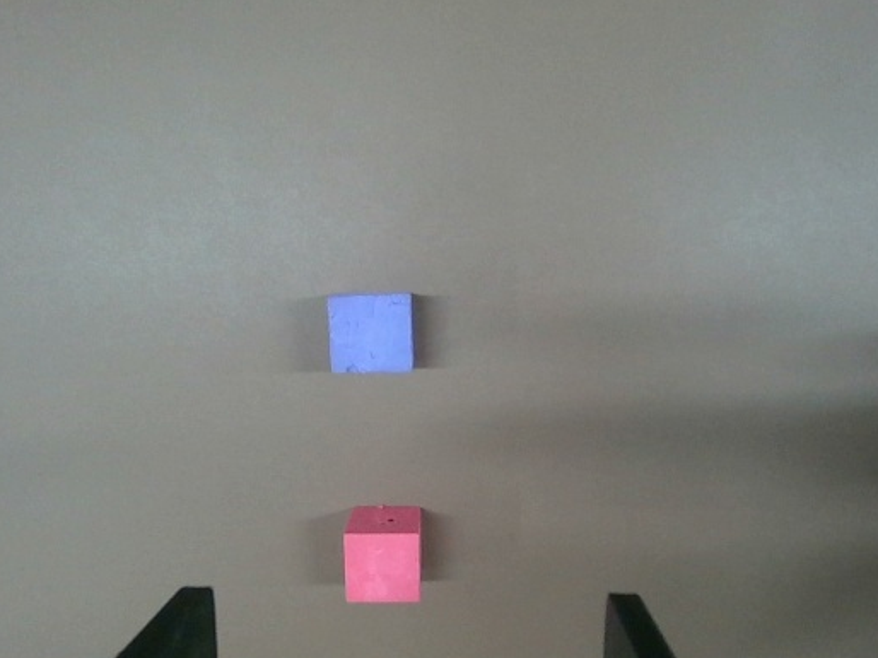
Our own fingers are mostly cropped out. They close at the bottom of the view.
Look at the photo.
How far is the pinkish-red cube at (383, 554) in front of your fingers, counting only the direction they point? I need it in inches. Roughly 13.9 in ahead of the tips.
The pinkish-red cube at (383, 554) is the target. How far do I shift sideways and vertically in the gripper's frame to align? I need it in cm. Move the gripper 4.5 cm to the left and 10.8 cm down.
